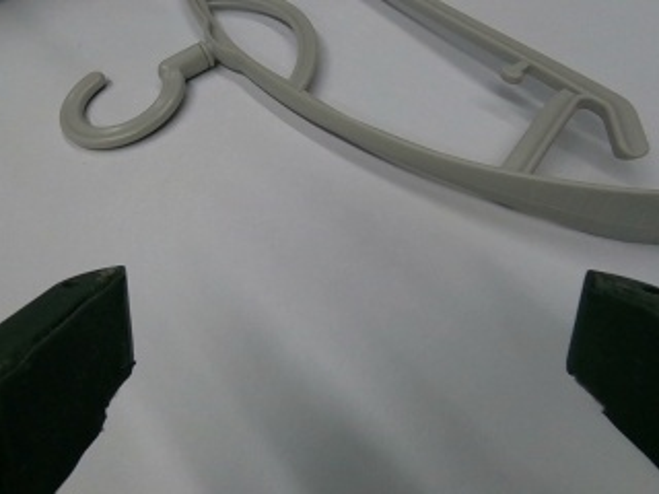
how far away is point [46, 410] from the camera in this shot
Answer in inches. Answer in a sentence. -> From where the picture was taken, point [46, 410] is about 2.3 inches away.
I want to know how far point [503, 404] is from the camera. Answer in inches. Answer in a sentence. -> The camera is separated from point [503, 404] by 5.2 inches.
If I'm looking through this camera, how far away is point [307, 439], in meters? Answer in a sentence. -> The range from the camera to point [307, 439] is 0.131 meters.
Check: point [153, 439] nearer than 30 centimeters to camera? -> yes
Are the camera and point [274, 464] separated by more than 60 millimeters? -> yes
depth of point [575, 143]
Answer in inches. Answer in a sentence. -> Point [575, 143] lies at roughly 7.4 inches from the camera.
